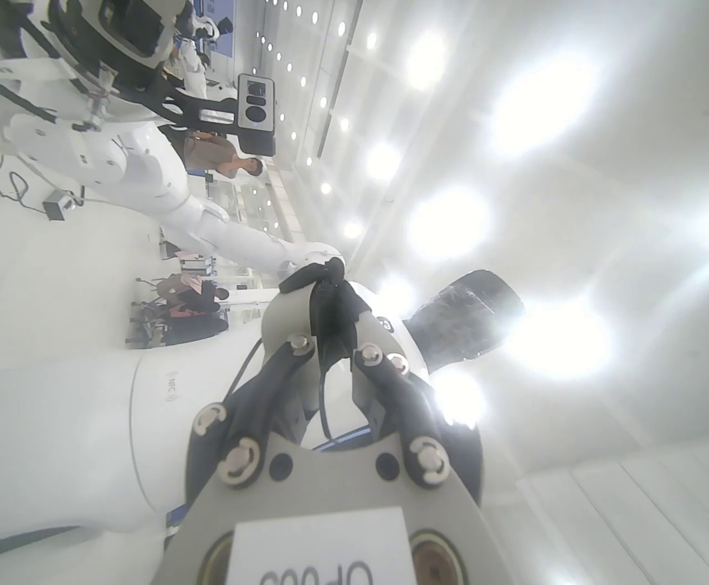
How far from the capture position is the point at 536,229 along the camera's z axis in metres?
3.154

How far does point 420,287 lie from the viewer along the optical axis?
156.71 inches

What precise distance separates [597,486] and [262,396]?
5.403 meters

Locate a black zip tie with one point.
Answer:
(330, 311)

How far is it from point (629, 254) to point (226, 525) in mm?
4239

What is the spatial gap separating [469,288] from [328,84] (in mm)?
5695

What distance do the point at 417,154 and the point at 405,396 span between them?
4.323 meters

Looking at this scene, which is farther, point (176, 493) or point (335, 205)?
point (335, 205)

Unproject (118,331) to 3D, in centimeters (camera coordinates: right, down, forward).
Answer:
(-259.1, 47.5, 287.3)

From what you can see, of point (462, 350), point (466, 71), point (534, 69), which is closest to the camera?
point (462, 350)

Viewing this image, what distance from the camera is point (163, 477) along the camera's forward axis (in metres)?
0.281

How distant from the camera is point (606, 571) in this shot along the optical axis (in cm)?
323.5

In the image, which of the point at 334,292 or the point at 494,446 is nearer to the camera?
the point at 334,292

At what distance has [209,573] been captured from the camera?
4.7 centimetres

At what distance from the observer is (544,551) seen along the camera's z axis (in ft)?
11.513

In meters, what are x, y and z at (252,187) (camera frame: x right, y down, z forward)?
(-1.977, -2.312, 5.532)

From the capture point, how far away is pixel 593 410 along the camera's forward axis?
10.885ft

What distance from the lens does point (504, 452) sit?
4.026m
